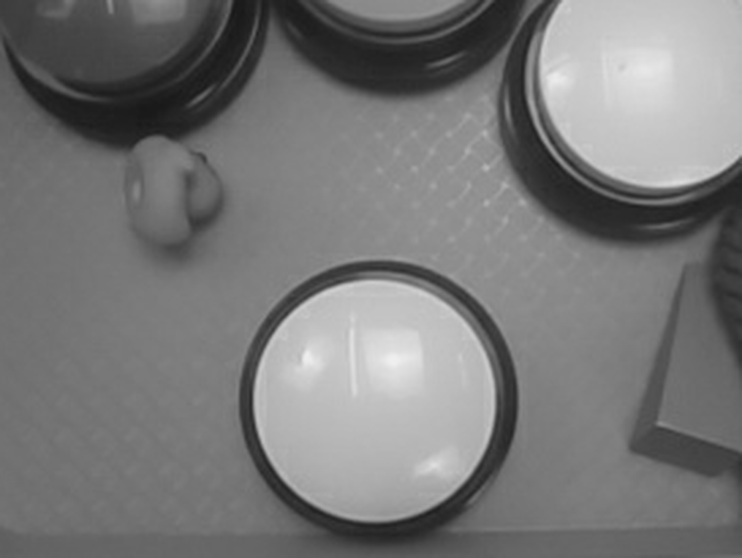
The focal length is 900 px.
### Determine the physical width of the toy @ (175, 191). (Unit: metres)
Approximately 0.029 m

